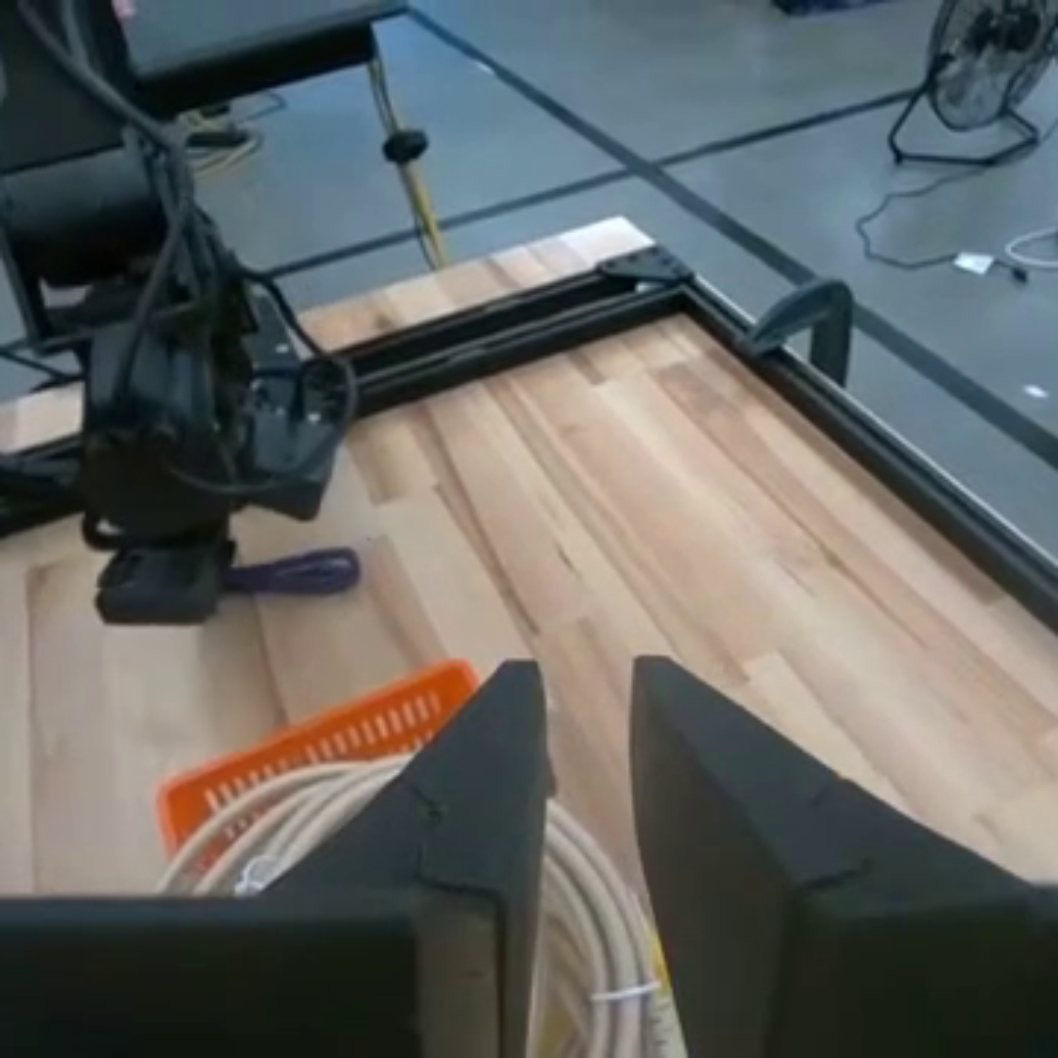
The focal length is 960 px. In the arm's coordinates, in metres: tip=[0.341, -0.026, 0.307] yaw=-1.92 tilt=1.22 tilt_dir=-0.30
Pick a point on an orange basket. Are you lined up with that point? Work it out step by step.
Orange basket: at (380, 724)
Going straight down, the gripper lands: below the picture
Error right in the picture ≈ -0.106 m
Error up in the picture ≈ 0.219 m
Picture right, in the arm's axes = (cos(yaw), sin(yaw)) = (cos(-1.92), sin(-1.92)) = (-0.342, -0.940)
Picture up, in the arm's axes = (-sin(yaw), cos(yaw)) = (0.940, -0.342)
Move = error right × picture right + error up × picture up = -0.106 × (-0.342, -0.940) + 0.219 × (0.940, -0.342) = (0.242, 0.025) m
Goal = tip + move = (0.341, -0.026) + (0.242, 0.025) = (0.583, -0.001) m
Length of the move = √(0.242² + 0.025²) = 0.243 m
Lined up (within 0.02 m)? 0.243 ≥ 0.02, so no
